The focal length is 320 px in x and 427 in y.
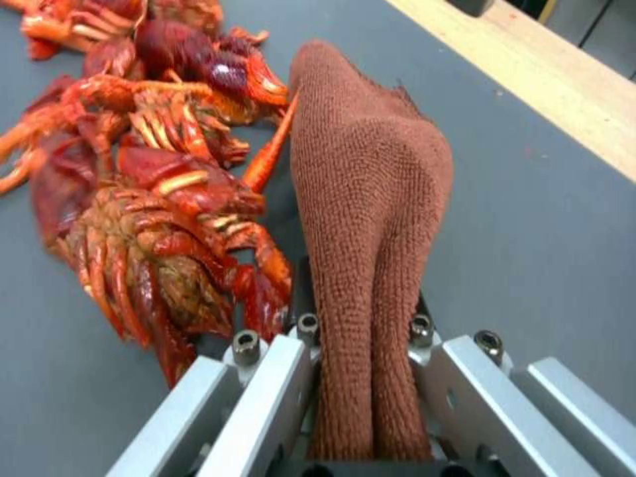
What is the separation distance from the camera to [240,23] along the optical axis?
0.807 feet

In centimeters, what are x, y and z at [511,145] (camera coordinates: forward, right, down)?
(25.9, 15.4, -5.7)

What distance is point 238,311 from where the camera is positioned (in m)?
0.132

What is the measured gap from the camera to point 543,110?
0.320 metres

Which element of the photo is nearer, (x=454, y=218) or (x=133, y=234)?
(x=133, y=234)

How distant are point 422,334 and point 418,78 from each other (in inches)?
8.94

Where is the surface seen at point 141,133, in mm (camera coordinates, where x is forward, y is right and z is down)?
(160, -89, -40)

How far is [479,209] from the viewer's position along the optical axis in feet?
0.661

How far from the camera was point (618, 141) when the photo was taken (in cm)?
33.1

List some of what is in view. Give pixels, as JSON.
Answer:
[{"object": "small rust-red soft towel", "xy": [370, 199]}]

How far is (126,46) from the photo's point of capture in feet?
0.611

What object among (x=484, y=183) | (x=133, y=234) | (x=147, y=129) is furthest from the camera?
(x=484, y=183)

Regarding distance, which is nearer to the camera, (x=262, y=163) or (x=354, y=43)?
(x=262, y=163)

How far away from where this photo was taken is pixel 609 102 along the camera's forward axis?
0.394m

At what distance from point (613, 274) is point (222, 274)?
235mm

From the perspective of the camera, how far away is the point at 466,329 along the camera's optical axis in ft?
0.492

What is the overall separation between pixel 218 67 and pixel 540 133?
0.899ft

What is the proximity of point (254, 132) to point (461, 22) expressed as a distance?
12.91 inches
